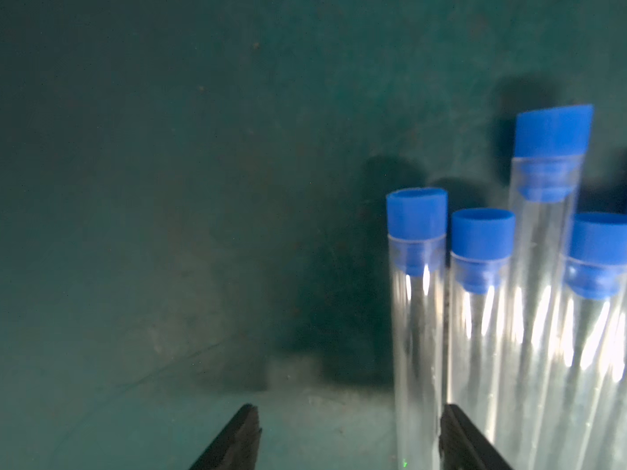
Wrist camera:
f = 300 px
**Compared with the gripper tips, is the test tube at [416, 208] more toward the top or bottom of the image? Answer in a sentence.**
The test tube at [416, 208] is nearer the top of the image than the gripper tips.

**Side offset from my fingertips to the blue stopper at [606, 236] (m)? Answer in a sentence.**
The off-center distance of the blue stopper at [606, 236] from the gripper centerline is 0.061 metres right.

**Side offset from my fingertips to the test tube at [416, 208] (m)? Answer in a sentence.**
The off-center distance of the test tube at [416, 208] from the gripper centerline is 0.017 metres right.

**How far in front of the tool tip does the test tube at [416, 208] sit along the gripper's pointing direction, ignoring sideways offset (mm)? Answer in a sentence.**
Along the tool axis, the test tube at [416, 208] sits beyond the tool tip by 10 millimetres.

